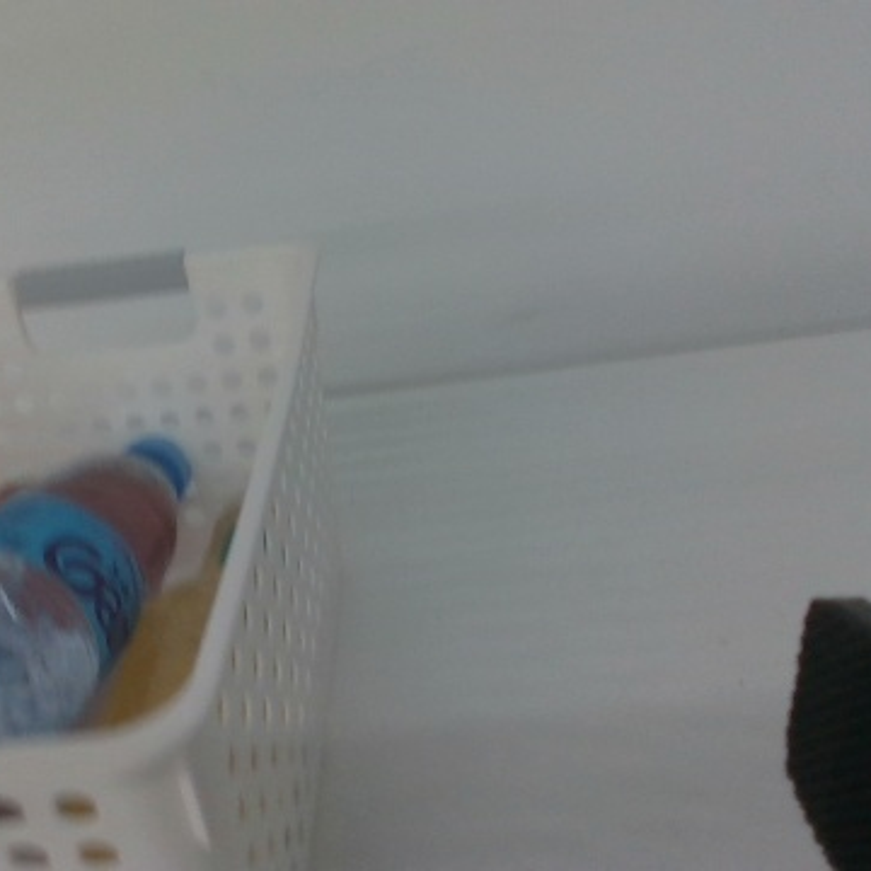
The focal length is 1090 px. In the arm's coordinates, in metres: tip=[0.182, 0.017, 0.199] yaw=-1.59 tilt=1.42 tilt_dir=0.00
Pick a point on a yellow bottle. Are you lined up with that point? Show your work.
Yellow bottle: pixel (163, 654)
Spot straight below the gripper: below the image
Error right in the image ≈ -0.072 m
Error up in the image ≈ 0.172 m
Image right, in the arm's axes = (cos(yaw), sin(yaw)) = (cos(-1.59), sin(-1.59)) = (-0.019, -1.000)
Image up, in the arm's axes = (-sin(yaw), cos(yaw)) = (1.000, -0.019)
Move = error right * image right + error up * image up = -0.072 * (-0.019, -1.000) + 0.172 * (1.000, -0.019) = (0.173, 0.069) m
New position = tip + move = (0.182, 0.017) + (0.173, 0.069) = (0.355, 0.086) m
Length of the move = sqrt(0.173^2 + 0.069^2) = 0.186 m
Lined up (within 0.02 m)? 0.186 >= 0.02, so no
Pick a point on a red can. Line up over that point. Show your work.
Red can: pixel (3, 506)
Spot straight below the gripper: below the image
Error right in the image ≈ -0.121 m
Error up in the image ≈ 0.211 m
Image right, in the arm's axes = (cos(yaw), sin(yaw)) = (cos(-1.59), sin(-1.59)) = (-0.019, -1.000)
Image up, in the arm's axes = (-sin(yaw), cos(yaw)) = (1.000, -0.019)
Move = error right * image right + error up * image up = -0.121 * (-0.019, -1.000) + 0.211 * (1.000, -0.019) = (0.213, 0.117) m
New position = tip + move = (0.182, 0.017) + (0.213, 0.117) = (0.395, 0.134) m
Length of the move = sqrt(0.213^2 + 0.117^2) = 0.243 m
Lined up before the move (within 0.02 m)? 0.243 >= 0.02, so no
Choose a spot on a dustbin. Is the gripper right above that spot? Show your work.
Dustbin: pixel (267, 557)
Spot straight below the gripper: below the image
Error right in the image ≈ -0.028 m
Error up in the image ≈ 0.130 m
Image right, in the arm's axes = (cos(yaw), sin(yaw)) = (cos(-1.59), sin(-1.59)) = (-0.019, -1.000)
Image up, in the arm's axes = (-sin(yaw), cos(yaw)) = (1.000, -0.019)
Move = error right * image right + error up * image up = -0.028 * (-0.019, -1.000) + 0.130 * (1.000, -0.019) = (0.131, 0.026) m
New position = tip + move = (0.182, 0.017) + (0.131, 0.026) = (0.313, 0.043) m
Length of the move = sqrt(0.131^2 + 0.026^2) = 0.134 m
Lined up (within 0.02 m)? 0.134 >= 0.02, so no
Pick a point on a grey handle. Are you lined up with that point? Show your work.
Grey handle: pixel (100, 281)
Spot straight below the gripper: below the image
Error right in the image ≈ -0.100 m
Error up in the image ≈ 0.324 m
Image right, in the arm's axes = (cos(yaw), sin(yaw)) = (cos(-1.59), sin(-1.59)) = (-0.019, -1.000)
Image up, in the arm's axes = (-sin(yaw), cos(yaw)) = (1.000, -0.019)
Move = error right * image right + error up * image up = -0.100 * (-0.019, -1.000) + 0.324 * (1.000, -0.019) = (0.326, 0.094) m
New position = tip + move = (0.182, 0.017) + (0.326, 0.094) = (0.508, 0.111) m
Length of the move = sqrt(0.326^2 + 0.094^2) = 0.339 m
Lined up (within 0.02 m)? 0.339 >= 0.02, so no
